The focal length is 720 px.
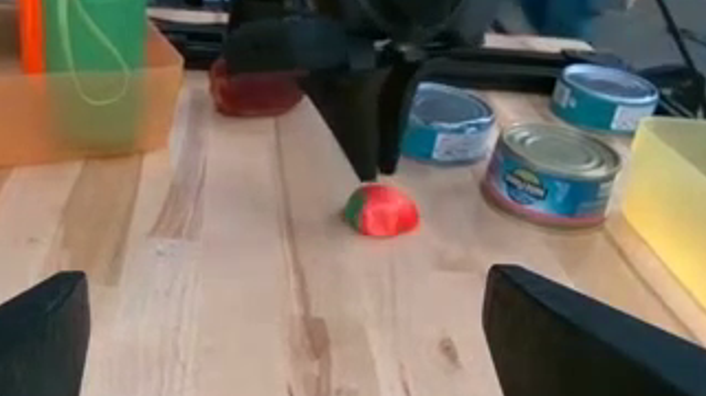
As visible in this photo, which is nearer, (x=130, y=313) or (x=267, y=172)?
(x=130, y=313)

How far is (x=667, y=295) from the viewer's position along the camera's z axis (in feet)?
1.494

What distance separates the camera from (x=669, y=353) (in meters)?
0.082

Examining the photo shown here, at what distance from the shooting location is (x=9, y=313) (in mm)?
84

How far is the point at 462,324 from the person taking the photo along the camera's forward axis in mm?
399

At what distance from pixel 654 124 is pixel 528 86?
22.9cm

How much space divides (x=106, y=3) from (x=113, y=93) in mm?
60

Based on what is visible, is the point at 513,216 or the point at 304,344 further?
the point at 513,216

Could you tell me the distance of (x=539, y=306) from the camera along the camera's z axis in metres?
0.096

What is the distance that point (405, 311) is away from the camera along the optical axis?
0.401 m

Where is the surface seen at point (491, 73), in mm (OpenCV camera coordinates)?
(130, -121, 721)

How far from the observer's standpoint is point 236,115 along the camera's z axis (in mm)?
582

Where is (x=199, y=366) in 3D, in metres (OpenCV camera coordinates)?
(-0.074, 0.080, 0.335)

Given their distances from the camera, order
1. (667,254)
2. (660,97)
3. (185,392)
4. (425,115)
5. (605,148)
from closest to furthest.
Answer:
1. (185,392)
2. (667,254)
3. (605,148)
4. (425,115)
5. (660,97)

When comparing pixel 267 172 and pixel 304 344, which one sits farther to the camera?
pixel 267 172

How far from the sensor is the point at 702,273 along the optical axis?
17.69 inches

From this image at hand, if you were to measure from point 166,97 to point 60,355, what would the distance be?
0.425 metres

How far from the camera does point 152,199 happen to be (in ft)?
1.495

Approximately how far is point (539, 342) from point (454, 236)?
381 mm

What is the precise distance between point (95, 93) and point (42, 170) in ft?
0.215

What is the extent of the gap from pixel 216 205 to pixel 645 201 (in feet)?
0.924

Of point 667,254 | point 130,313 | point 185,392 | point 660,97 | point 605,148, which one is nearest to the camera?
point 185,392

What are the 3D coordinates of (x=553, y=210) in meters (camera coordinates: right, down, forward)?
(0.127, 0.008, 0.494)
